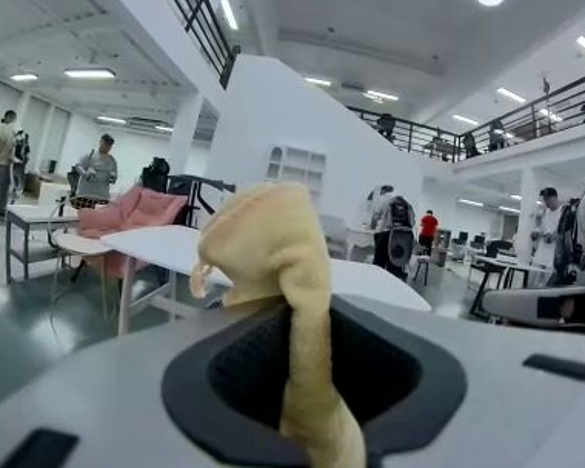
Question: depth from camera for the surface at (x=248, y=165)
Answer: approximately 377 cm

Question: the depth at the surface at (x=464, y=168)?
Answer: approximately 484 cm

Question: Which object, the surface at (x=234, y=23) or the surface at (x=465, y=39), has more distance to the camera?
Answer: the surface at (x=234, y=23)

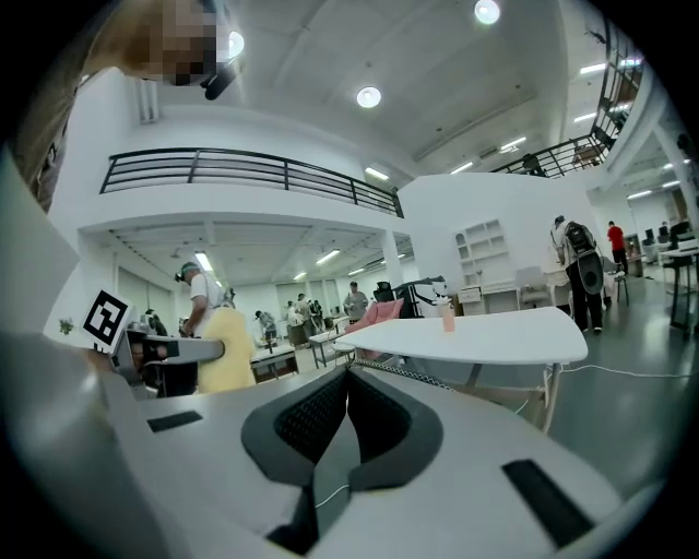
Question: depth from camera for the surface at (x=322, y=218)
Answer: approximately 262 cm

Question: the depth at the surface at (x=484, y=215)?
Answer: approximately 250 cm

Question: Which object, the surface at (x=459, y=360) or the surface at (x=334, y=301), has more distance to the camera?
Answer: the surface at (x=334, y=301)

